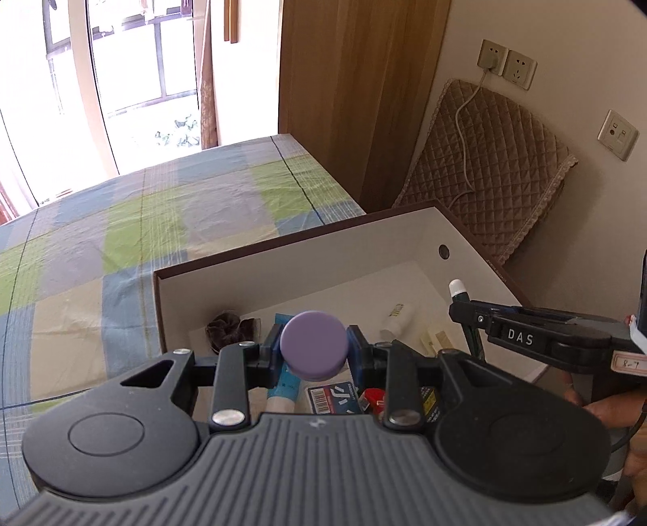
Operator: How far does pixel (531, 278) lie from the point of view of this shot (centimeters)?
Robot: The camera is separated from pixel (531, 278) by 69.7 centimeters.
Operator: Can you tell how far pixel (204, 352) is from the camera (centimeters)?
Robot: The range from the camera to pixel (204, 352) is 32.6 centimeters.
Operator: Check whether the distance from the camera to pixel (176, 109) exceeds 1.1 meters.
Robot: Yes.
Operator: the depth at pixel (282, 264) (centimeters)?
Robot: From the lens, pixel (282, 264) is about 32.6 centimeters away.
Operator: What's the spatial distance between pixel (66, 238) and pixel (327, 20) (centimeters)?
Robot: Between pixel (66, 238) and pixel (327, 20), the distance is 69.9 centimeters.
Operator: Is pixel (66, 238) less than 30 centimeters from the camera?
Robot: No.
